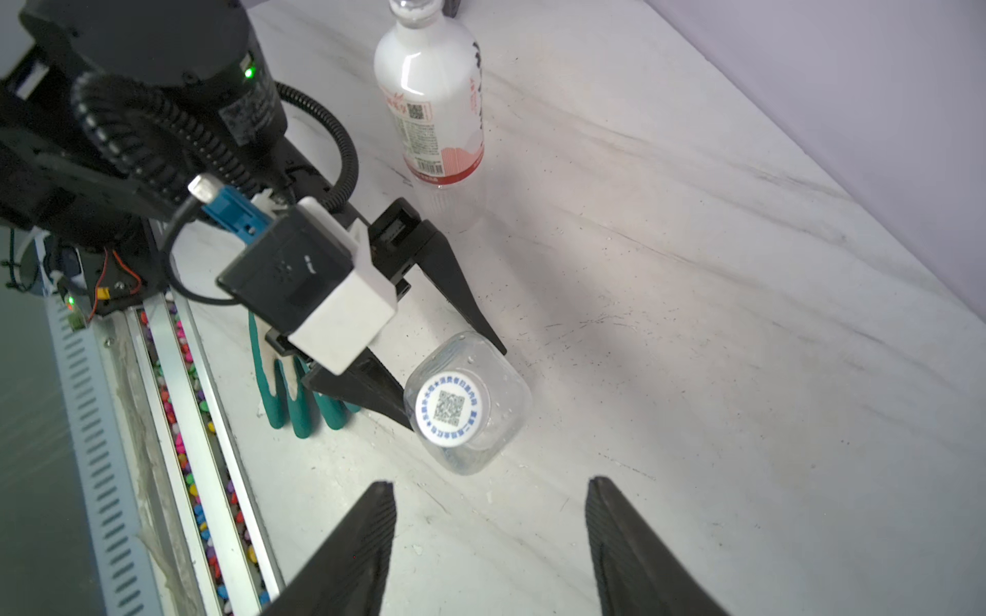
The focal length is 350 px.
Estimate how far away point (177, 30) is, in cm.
13.1
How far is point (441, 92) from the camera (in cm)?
22.5
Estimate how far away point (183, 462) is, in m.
0.33
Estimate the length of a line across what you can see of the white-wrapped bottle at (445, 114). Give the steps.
Physical size ≈ 6.4 cm
Endpoints: (393, 117), (481, 113)
Apparent size = √((481 - 393)² + (117 - 113)²) = 88 px
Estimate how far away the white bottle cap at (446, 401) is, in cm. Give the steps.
Physical size ≈ 3.0 cm
Endpoints: (437, 374), (461, 444)
Apparent size = √((461 - 437)² + (444 - 374)²) = 74 px
Depth = focal length × physical size / apparent size = 350 × 3.0 / 74 = 14.2 cm
